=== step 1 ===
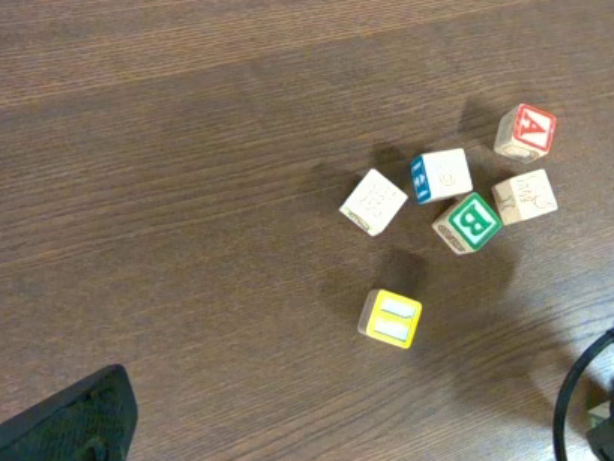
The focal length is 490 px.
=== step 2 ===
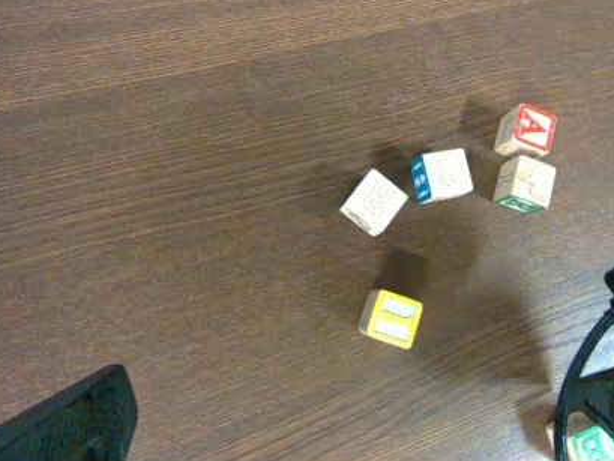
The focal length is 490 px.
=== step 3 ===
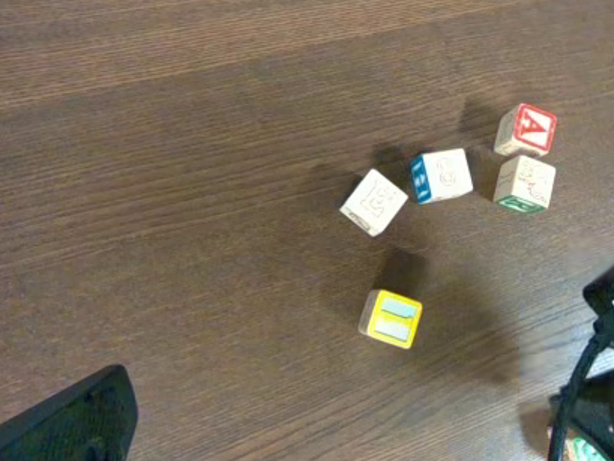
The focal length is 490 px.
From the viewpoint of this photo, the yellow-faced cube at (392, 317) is thirty centimetres away.
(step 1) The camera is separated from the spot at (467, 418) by thirty-three centimetres.
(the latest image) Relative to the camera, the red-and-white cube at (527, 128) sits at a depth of thirty-three centimetres.
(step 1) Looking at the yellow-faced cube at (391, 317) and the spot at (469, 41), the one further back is the spot at (469, 41).
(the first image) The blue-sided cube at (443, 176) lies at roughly thirty-two centimetres from the camera.
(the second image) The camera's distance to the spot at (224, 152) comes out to thirty-four centimetres.
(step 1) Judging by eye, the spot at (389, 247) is thirty-four centimetres from the camera.
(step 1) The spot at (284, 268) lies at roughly thirty-three centimetres from the camera.
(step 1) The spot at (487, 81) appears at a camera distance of thirty-seven centimetres.
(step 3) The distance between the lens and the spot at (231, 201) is thirty-four centimetres.
